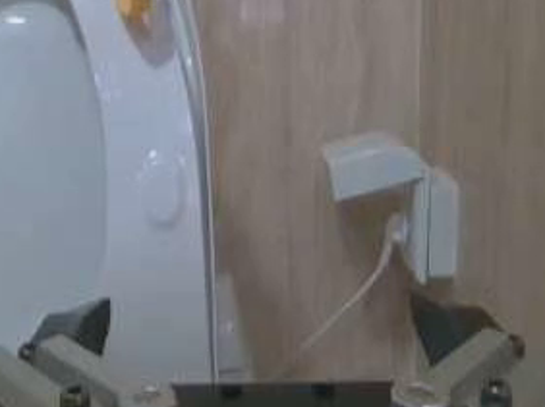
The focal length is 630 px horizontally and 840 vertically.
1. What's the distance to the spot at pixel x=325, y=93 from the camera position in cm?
89.2 cm.
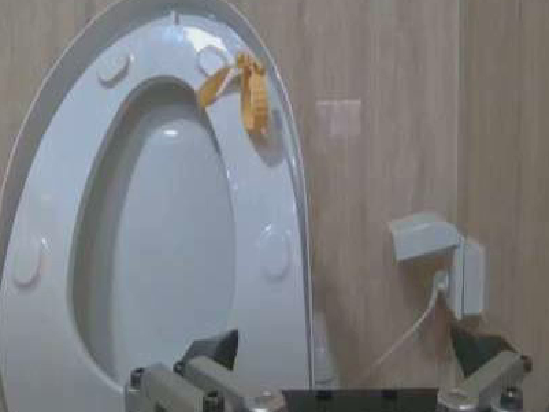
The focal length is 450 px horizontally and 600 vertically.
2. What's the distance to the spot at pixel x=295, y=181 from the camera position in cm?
54.8 cm.
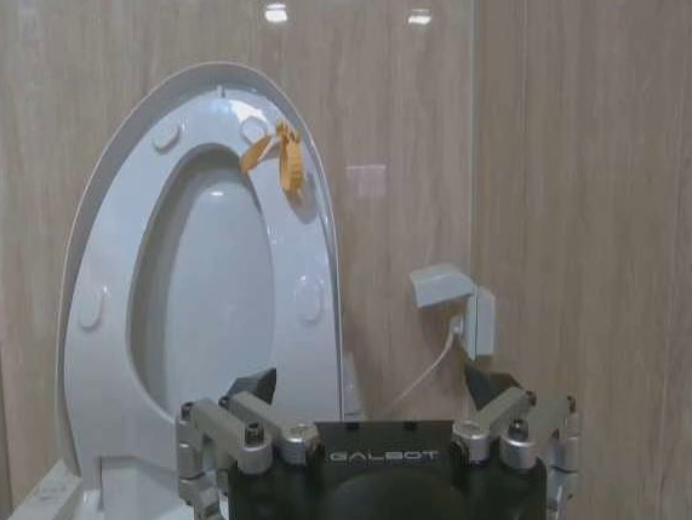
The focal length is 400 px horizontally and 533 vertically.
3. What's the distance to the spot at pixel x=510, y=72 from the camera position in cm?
67.8 cm.
